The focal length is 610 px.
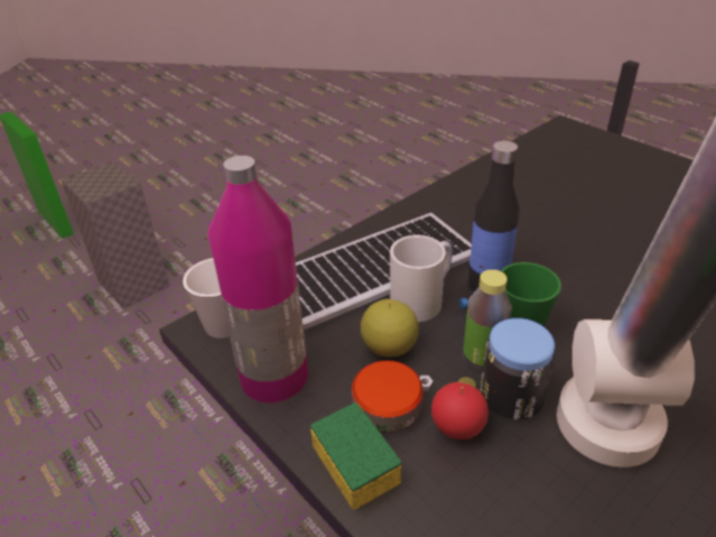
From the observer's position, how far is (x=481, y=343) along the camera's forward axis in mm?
752

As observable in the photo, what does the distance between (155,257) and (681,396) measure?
1.783m

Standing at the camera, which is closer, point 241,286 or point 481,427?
point 241,286

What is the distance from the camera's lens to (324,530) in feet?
4.772

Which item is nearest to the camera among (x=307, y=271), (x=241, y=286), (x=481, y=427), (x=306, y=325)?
(x=241, y=286)

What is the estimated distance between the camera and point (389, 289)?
902 millimetres

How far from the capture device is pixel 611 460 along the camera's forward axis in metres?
0.666

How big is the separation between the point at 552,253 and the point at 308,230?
5.048 ft

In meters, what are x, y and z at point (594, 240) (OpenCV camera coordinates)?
(0.388, -0.046, 0.999)

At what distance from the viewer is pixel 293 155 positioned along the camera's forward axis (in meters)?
2.917

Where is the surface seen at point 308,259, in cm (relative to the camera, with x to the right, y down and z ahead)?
(-7.8, -1.4, 95.8)

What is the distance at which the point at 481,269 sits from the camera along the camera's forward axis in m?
0.873

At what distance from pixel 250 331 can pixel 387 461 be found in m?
0.203

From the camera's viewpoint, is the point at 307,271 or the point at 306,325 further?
the point at 307,271

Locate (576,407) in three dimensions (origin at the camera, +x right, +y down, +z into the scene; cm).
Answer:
(24.8, 15.7, 69.5)

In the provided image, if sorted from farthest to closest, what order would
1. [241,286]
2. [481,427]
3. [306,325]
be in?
[306,325] > [481,427] > [241,286]

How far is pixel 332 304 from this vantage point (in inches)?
34.25

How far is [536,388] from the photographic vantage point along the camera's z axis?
0.690 m

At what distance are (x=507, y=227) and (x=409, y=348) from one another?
0.211m

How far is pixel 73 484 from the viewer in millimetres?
1568

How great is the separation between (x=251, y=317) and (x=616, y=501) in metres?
0.431

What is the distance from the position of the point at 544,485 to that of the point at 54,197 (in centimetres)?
220.5
